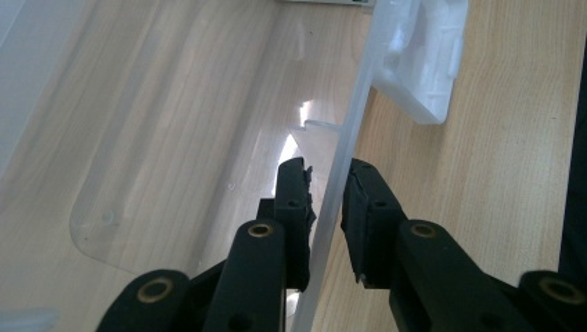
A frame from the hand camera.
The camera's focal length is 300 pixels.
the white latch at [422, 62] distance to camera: 5 in.
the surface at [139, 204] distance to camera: 8 in.
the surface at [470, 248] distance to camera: 7 in.
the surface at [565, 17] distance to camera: 7 in.
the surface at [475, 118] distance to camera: 7 in.
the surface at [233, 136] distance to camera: 8 in.
